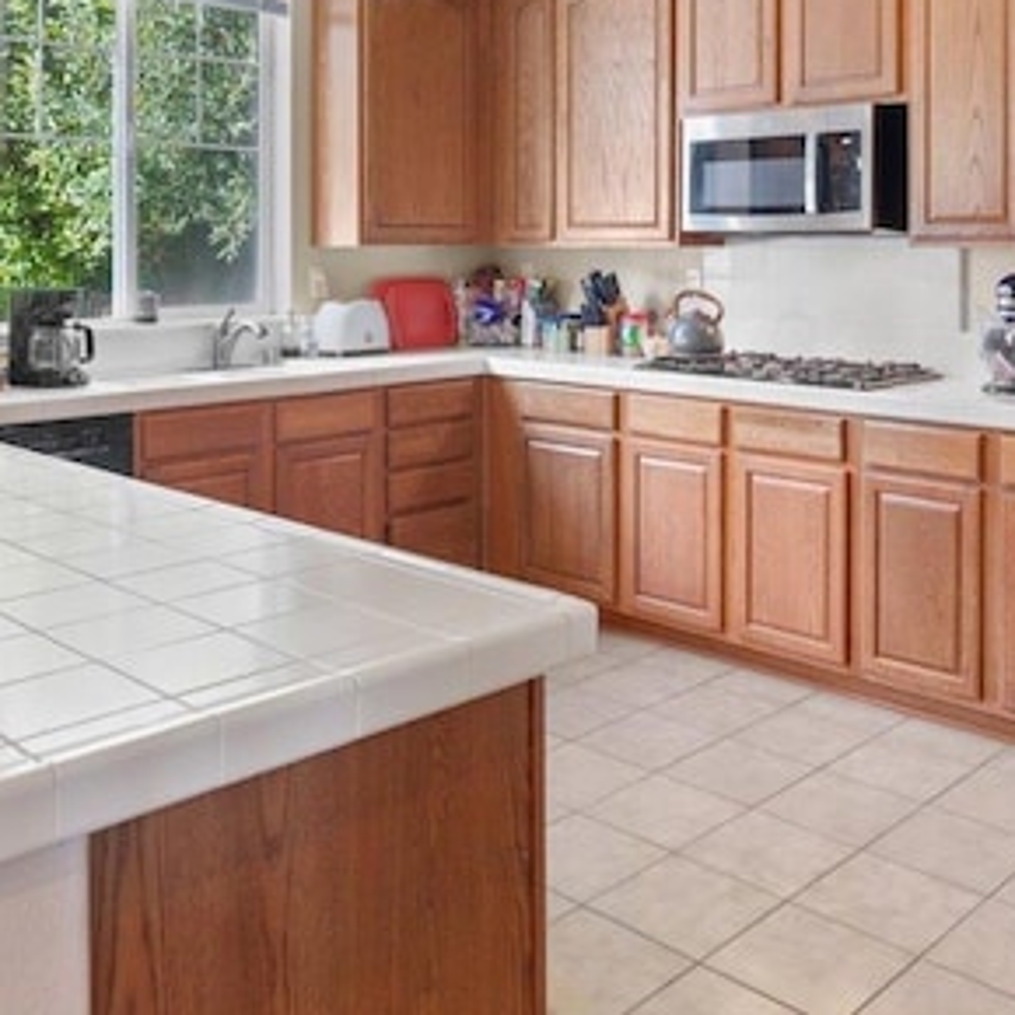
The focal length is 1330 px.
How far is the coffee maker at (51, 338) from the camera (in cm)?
393.8
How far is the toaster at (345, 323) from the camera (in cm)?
488.3
